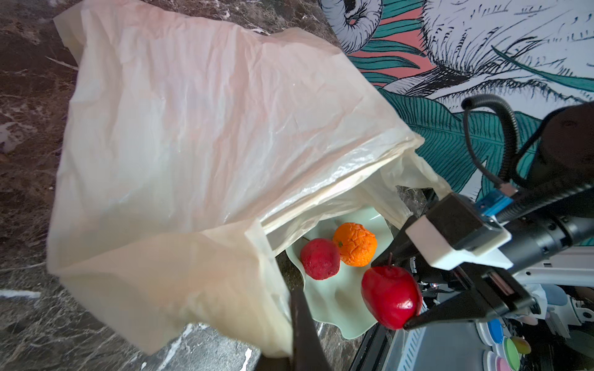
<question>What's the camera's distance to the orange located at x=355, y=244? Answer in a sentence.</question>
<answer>The image puts the orange located at x=355, y=244 at a depth of 32.6 centimetres.</answer>
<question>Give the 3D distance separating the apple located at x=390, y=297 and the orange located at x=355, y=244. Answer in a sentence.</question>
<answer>The vector from the apple located at x=390, y=297 to the orange located at x=355, y=244 has a length of 14.3 centimetres.</answer>
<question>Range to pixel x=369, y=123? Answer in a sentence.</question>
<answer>Pixel x=369, y=123 is at a depth of 18.8 centimetres.</answer>
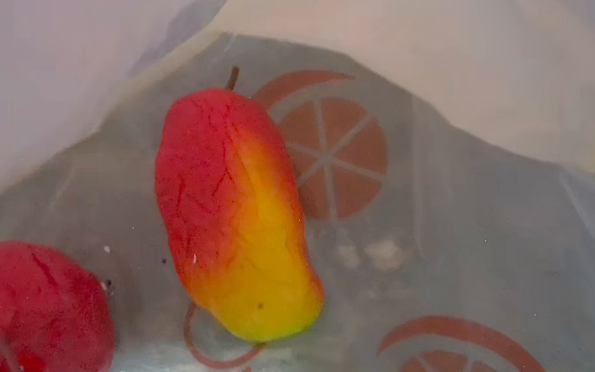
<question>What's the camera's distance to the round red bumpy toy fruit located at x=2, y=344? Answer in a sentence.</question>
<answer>The image puts the round red bumpy toy fruit located at x=2, y=344 at a depth of 11.9 centimetres.</answer>
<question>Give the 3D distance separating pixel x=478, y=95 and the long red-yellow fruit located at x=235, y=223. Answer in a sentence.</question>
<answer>The vector from pixel x=478, y=95 to the long red-yellow fruit located at x=235, y=223 has a length of 11.0 centimetres.</answer>
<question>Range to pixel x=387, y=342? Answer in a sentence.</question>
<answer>Pixel x=387, y=342 is at a depth of 16.2 centimetres.</answer>
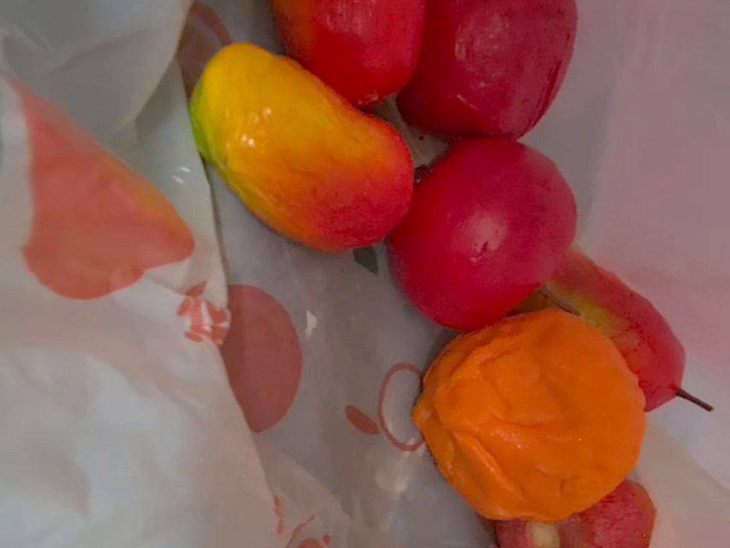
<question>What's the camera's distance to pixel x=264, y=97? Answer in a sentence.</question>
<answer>The image puts pixel x=264, y=97 at a depth of 16.5 centimetres.</answer>
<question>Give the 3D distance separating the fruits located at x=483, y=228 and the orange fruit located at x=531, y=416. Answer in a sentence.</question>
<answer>The vector from the fruits located at x=483, y=228 to the orange fruit located at x=531, y=416 has a length of 5.9 centimetres.</answer>
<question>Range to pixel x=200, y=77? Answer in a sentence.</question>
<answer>Pixel x=200, y=77 is at a depth of 16.9 centimetres.</answer>
